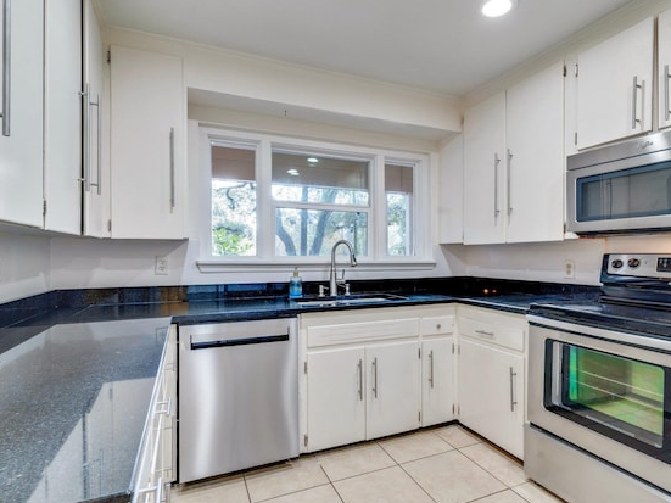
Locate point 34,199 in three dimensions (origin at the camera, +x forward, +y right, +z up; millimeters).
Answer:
(1081, -826, 144)

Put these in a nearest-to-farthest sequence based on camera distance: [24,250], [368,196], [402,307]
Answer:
[24,250] → [402,307] → [368,196]

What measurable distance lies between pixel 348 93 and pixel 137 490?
242cm

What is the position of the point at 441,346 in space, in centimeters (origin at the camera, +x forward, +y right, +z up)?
(245, 70, -63)

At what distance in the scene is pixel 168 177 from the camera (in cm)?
212

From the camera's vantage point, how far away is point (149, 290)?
2.34m

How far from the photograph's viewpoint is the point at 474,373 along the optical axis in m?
2.32

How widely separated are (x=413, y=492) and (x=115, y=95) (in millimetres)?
2514

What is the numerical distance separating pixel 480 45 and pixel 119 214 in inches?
86.5

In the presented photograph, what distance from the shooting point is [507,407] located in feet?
6.80

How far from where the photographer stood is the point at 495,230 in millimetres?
2512

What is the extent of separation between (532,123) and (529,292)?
1147mm

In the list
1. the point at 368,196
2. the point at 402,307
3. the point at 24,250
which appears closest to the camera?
the point at 24,250

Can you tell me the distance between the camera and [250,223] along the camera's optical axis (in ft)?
8.71

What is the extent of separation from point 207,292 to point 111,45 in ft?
4.75

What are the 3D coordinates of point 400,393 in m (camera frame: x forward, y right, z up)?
(2.34, 0.41, -0.90)

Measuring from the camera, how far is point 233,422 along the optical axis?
196 centimetres

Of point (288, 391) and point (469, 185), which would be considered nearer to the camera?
point (288, 391)

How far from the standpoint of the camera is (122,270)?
231 cm

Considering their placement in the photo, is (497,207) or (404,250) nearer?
(497,207)

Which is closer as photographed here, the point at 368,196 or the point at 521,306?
the point at 521,306

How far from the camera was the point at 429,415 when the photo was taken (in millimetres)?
2410

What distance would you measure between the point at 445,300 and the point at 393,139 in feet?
4.40
